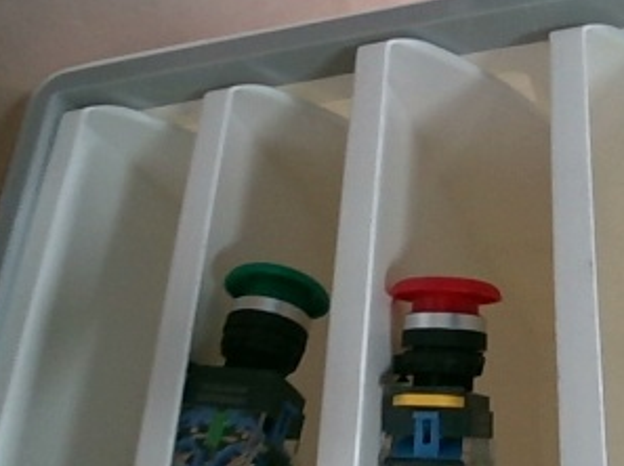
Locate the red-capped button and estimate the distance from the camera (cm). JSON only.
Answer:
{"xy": [438, 399], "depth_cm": 25.2}

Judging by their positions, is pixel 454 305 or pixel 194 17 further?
pixel 194 17

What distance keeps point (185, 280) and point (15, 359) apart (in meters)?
0.068

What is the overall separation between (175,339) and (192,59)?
109 millimetres

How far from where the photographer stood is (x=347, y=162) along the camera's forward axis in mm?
270

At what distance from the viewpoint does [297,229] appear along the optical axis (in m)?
0.340

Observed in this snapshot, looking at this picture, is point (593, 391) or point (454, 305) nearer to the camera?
point (593, 391)

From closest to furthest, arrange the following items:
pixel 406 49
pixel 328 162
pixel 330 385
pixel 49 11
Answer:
pixel 330 385 → pixel 406 49 → pixel 328 162 → pixel 49 11

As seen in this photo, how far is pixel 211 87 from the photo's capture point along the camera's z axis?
0.326 metres

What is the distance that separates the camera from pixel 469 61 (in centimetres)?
29.1

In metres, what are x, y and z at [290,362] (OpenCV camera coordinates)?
(-0.007, 0.044, 0.280)

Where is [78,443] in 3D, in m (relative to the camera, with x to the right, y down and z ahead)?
(-0.086, 0.079, 0.316)

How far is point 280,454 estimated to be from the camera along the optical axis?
26.5 cm

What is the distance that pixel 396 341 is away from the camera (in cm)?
27.0

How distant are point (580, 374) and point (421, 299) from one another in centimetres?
6.6

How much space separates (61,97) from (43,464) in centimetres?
14.5

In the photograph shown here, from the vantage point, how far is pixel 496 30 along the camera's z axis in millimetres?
277

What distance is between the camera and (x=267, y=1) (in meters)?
0.566
